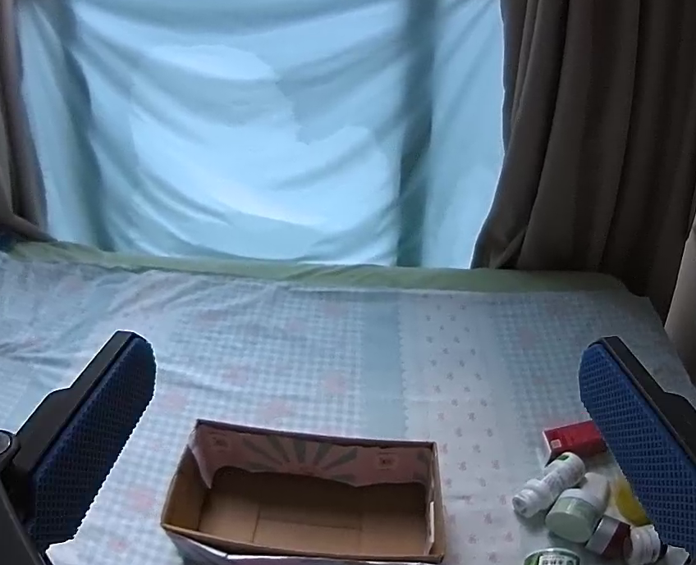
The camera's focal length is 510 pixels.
Question: How much more distant than the point at [153, 445] is the point at [338, 101]? (in centimeters)
Answer: About 40.9 cm.

Question: Could you check if the point at [382, 319] is closer to the camera than 42 cm?
Answer: No.

Question: distance camera the point at [62, 416]
(in centimeters)
Answer: About 8.1 cm.

Question: How far do you reckon the point at [338, 101] is from the point at [62, 416]? (in centimeters)
Answer: About 112.9 cm.

Question: Estimate depth: the point at [0, 291]. (in centimeters)
Answer: About 98.9 cm.

Question: Let me know the depth of the point at [187, 125]. (in centimeters)
Answer: About 118.0 cm.

Question: Report the depth value at the point at [203, 227]. (in centimeters)
Answer: About 136.2 cm.

Question: Using depth, how far is the point at [153, 445] from the point at [187, 125]? (in centimeters)
Answer: About 80.5 cm.

